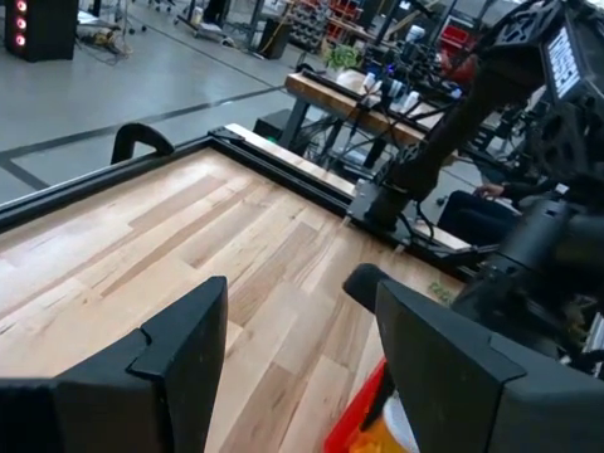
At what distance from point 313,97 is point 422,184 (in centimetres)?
105.2

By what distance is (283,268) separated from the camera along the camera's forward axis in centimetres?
56.9

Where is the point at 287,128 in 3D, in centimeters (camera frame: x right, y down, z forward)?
(-6.7, -42.5, 178.6)

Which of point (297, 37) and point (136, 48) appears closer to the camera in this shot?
point (136, 48)

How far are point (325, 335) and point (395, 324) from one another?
408mm

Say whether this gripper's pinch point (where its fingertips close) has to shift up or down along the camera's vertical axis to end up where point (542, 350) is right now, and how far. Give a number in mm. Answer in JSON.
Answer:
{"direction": "down", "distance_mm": 49}

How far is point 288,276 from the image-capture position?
0.56m

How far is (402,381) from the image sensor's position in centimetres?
9.4

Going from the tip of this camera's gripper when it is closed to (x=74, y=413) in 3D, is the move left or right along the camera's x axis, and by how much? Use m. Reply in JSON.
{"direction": "left", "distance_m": 0.024}

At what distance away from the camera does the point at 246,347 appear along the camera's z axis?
42.7 cm

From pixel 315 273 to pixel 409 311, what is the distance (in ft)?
1.65

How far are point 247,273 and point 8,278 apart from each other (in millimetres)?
265

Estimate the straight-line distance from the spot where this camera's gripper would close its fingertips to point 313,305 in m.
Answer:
0.43

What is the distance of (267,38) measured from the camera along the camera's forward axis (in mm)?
4935

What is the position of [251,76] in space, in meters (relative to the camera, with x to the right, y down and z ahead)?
(-0.628, -1.829, 4.936)

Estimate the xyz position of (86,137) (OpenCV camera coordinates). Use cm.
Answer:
(-134.1, -55.1, 242.8)

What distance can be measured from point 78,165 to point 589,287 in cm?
240.1

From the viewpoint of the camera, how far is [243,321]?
1.498 ft

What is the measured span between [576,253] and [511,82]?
1.068 ft

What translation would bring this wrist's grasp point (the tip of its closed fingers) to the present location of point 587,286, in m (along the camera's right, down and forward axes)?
(0.153, 0.013, 0.122)

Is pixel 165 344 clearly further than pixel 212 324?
No

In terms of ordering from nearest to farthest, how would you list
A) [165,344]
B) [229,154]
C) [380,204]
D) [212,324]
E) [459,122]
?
1. [165,344]
2. [212,324]
3. [459,122]
4. [380,204]
5. [229,154]

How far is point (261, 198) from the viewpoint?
28.05 inches

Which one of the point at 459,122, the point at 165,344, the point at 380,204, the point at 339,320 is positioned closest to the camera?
the point at 165,344

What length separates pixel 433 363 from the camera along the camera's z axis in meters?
0.08

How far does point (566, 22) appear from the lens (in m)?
0.37

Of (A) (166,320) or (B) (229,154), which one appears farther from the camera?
(B) (229,154)
